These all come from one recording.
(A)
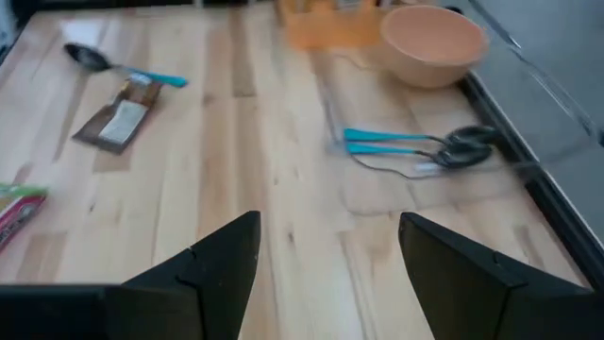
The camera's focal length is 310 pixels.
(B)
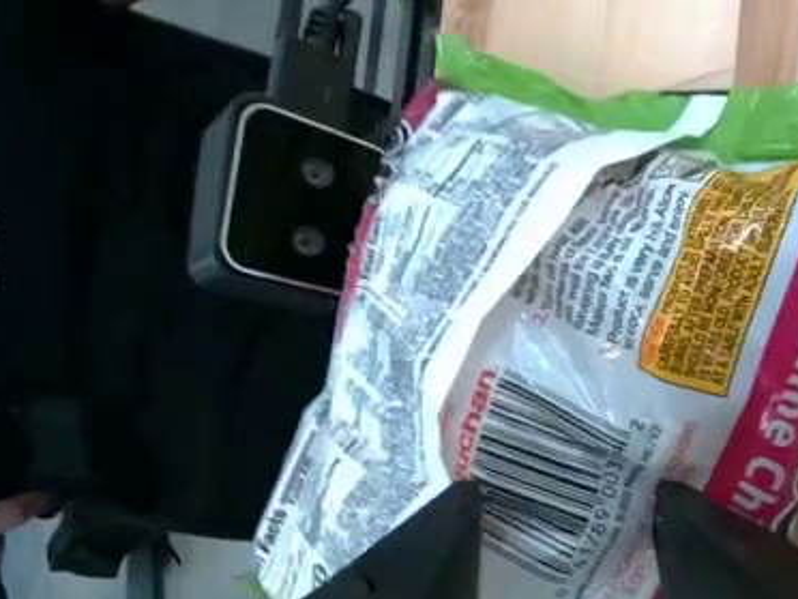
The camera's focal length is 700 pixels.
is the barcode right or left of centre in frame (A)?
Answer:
left
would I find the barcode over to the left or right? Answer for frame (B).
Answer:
right
